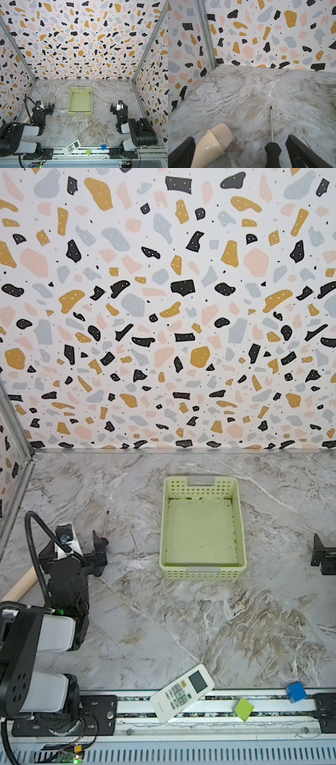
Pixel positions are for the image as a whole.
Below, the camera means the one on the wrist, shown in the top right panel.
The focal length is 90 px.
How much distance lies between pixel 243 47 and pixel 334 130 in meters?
0.419

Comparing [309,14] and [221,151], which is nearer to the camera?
[221,151]

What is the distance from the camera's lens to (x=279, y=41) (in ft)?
1.423

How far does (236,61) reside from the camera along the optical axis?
1.648 ft

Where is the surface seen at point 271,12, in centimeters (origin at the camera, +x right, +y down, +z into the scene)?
(7.4, -26.2, 38.3)

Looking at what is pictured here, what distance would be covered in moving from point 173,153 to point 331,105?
35.5 centimetres

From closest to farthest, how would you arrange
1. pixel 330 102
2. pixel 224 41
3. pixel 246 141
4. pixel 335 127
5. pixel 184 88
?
pixel 246 141, pixel 335 127, pixel 330 102, pixel 184 88, pixel 224 41

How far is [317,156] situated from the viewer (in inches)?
2.76

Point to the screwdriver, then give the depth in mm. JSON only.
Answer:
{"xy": [272, 137], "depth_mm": 207}

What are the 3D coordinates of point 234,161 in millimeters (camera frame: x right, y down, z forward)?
(-34, 134, 169)

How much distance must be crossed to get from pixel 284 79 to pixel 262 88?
10.8 cm

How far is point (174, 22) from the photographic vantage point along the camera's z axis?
28.4 centimetres

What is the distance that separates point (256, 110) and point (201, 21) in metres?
0.420

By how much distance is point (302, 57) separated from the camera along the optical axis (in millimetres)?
461

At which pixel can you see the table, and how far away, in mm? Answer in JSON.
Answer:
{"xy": [253, 94], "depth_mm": 314}

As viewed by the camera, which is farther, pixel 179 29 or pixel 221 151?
pixel 179 29

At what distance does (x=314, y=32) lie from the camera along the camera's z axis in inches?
16.08

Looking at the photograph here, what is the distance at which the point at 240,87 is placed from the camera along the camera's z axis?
0.343 m

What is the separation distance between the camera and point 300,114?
258 millimetres
